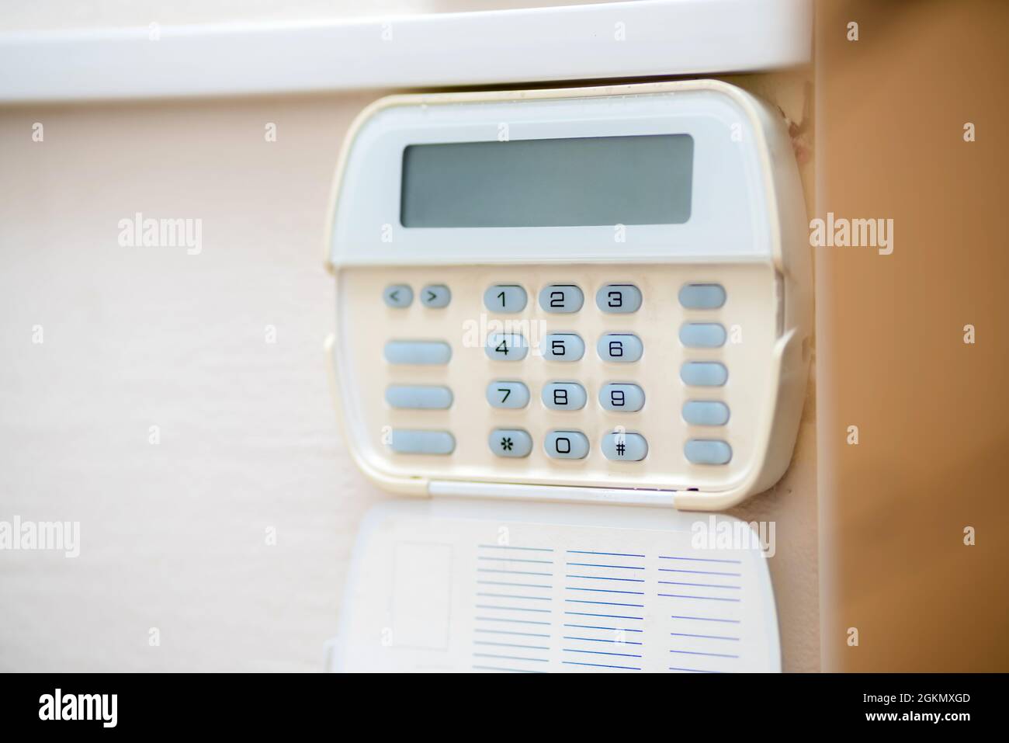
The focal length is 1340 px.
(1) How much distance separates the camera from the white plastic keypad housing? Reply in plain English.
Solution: Depth: 40 cm.
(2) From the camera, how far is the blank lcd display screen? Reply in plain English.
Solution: Roughly 40 cm.
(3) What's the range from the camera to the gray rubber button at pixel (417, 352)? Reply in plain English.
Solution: Somewhere near 42 cm.
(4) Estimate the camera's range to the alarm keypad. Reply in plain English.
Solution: It's 40 cm away.
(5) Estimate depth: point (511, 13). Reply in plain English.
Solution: Somewhere near 41 cm.
